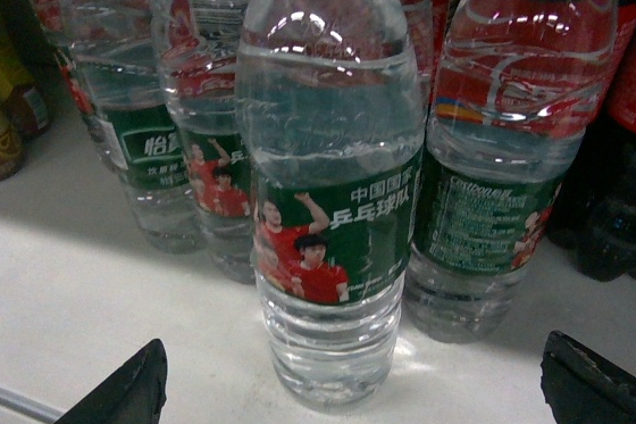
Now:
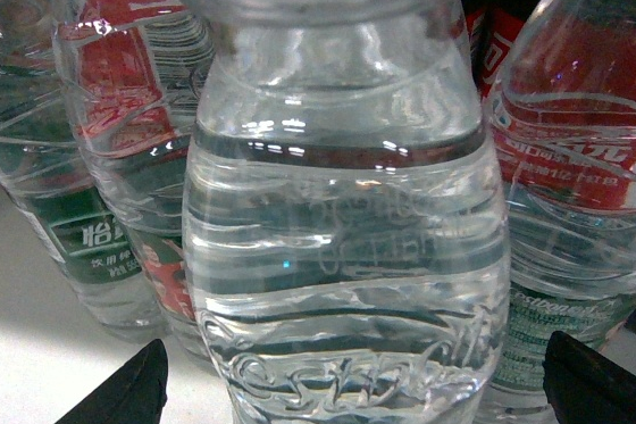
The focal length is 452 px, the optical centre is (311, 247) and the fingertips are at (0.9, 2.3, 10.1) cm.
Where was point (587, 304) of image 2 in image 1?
[505, 187]
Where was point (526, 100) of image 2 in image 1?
[463, 41]
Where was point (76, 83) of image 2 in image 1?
[166, 15]
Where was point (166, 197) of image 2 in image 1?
[215, 102]
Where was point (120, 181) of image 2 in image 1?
[185, 90]
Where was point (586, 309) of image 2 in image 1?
[504, 192]
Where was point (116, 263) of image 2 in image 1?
[166, 173]
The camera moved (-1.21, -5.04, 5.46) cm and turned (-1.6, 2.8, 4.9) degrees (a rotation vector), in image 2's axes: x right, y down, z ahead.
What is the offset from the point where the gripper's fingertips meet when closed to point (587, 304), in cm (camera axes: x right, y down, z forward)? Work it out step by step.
Match in image 1: (505, 187)
Lens distortion: small
With the camera's turn undone = (505, 187) rotated by (1.6, -2.8, -4.9) degrees = (474, 160)
Parallax in y = 160 − 304 = -144 px
Pixels from centre = 160 − 247 = -87 px
Depth = (focal length × move down − pixels from centre × move ahead) ÷ parallax = (452 × (-5.04) − (-87) × 5.46) ÷ (-144) = (-2278.08 − (-475.02)) ÷ (-144) = -1803.06 ÷ (-144) = 12.5 cm
Right of the camera = (x − centre x) × depth ÷ focal length = (587 − 311) × 12.5 ÷ 452 = 7.6 cm
Down from the camera = (y − centre y) × depth ÷ focal length = (304 − 247) × 12.5 ÷ 452 = 1.6 cm
From the fingertips = (right, down, depth) − fingertips = (7.6, 1.6, 12.5) − (0.9, 2.3, 10.1) = (6.7, -0.7, 2.4) cm
Between the fingers? no
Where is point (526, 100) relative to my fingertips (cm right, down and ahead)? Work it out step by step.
Match in image 1: (463, 41)
Lens distortion: small
With the camera's turn undone = (463, 41) rotated by (1.6, -2.8, -4.9) degrees = (422, 17)
Parallax in x = 422 − 526 = -104 px
Pixels from centre = 422 − 311 = 111 px
Depth = (focal length × move right − pixels from centre × move ahead) ÷ parallax = (452 × (-1.21) − 111 × 5.46) ÷ (-104) = (-546.92 − 606.06) ÷ (-104) = -1152.98 ÷ (-104) = 11.1 cm
Right of the camera = (x − centre x) × depth ÷ focal length = (526 − 311) × 11.1 ÷ 452 = 5.3 cm
Down from the camera = (y − centre y) × depth ÷ focal length = (100 − 247) × 11.1 ÷ 452 = -3.6 cm
From the fingertips = (right, down, depth) − fingertips = (5.3, -3.6, 11.1) − (0.9, 2.3, 10.1) = (4.4, -5.9, 1.0) cm
Between the fingers? no
